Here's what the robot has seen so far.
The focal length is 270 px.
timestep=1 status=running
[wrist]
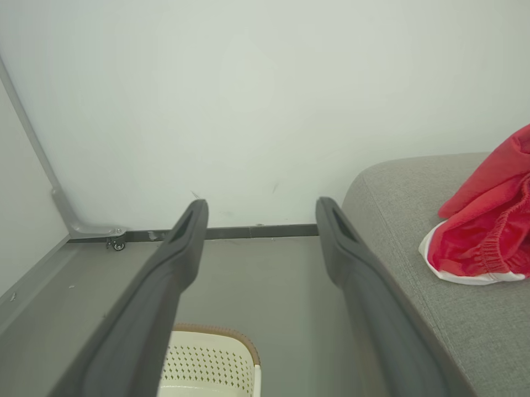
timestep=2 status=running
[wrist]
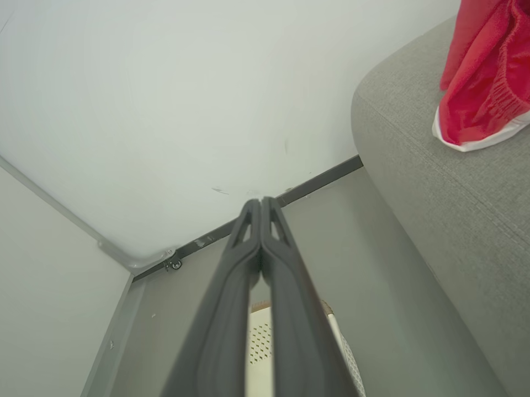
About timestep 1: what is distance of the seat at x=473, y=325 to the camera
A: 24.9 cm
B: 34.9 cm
A
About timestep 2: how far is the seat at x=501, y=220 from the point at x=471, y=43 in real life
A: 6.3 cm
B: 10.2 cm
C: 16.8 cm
C
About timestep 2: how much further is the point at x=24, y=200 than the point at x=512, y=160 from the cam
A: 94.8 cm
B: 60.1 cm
B
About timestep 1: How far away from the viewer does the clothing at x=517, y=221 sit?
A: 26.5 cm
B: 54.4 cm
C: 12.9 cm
A
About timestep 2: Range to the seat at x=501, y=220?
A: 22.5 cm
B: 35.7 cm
A
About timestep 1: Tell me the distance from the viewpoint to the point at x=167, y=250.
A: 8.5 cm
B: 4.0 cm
A
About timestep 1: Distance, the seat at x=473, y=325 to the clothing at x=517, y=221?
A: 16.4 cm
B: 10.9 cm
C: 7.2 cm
B
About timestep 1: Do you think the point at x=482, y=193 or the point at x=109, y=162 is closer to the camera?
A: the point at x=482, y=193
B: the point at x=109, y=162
A
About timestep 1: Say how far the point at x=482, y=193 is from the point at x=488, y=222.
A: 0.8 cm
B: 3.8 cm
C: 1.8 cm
B
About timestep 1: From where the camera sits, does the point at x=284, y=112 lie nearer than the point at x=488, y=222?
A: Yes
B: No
B
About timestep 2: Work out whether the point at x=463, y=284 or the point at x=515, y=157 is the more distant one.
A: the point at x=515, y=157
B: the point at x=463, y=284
B
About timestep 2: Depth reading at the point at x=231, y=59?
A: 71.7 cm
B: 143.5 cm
A
